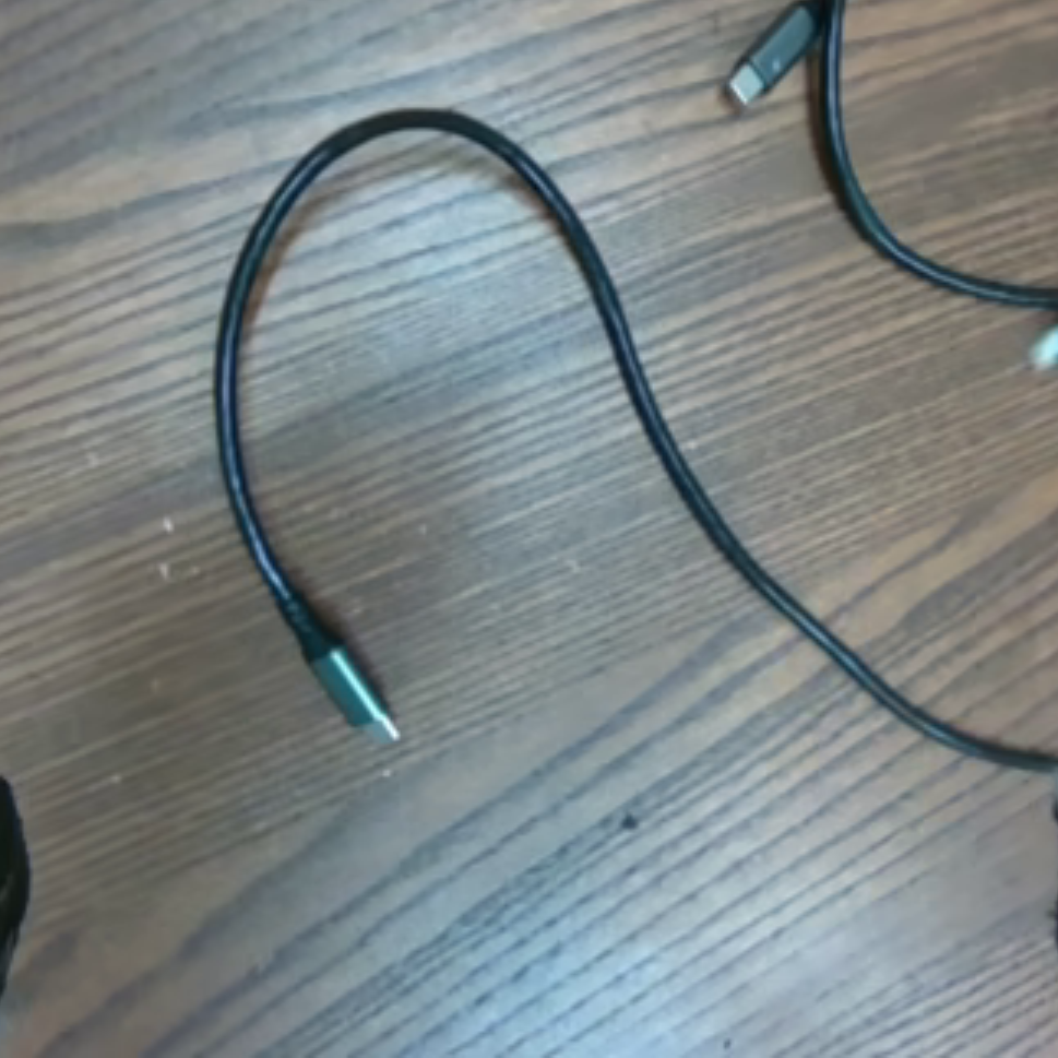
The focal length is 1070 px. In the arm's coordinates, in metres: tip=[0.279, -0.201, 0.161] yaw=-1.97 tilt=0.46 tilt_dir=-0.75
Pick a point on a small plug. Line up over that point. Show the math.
Small plug: at (771, 57)
Spot straight below the gripper: (439, 588)
Offset right in the picture: about 0.079 m
Offset up in the picture: about 0.133 m
Picture right, in the arm's axes = (cos(yaw), sin(yaw)) = (cos(-1.97), sin(-1.97)) = (-0.389, -0.921)
Picture up, in the arm's axes = (-sin(yaw), cos(yaw)) = (0.921, -0.389)
Move = offset right * picture right + offset up * picture up = 0.079 * (-0.389, -0.921) + 0.133 * (0.921, -0.389) = (0.092, -0.124) m
New position = tip + move = (0.279, -0.201) + (0.092, -0.124) = (0.371, -0.325) m
Length of the move = sqrt(0.092^2 + (-0.124)^2) = 0.154 m
Lined up before moving (within 0.02 m)? 0.154 >= 0.02, so no
